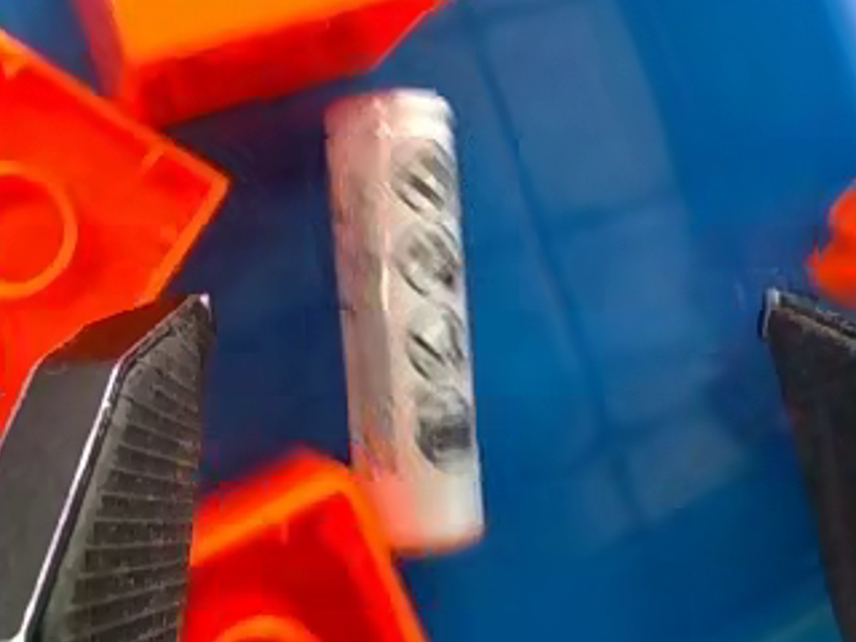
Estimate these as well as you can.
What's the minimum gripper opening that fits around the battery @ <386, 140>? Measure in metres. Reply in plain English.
The battery @ <386, 140> has a width of 0.013 m.
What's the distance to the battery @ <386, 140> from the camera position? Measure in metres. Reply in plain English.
In this image, the depth of the battery @ <386, 140> is roughly 0.115 m.
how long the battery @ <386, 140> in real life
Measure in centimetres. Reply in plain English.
The estimate for the length of the battery @ <386, 140> is 4.9 cm.
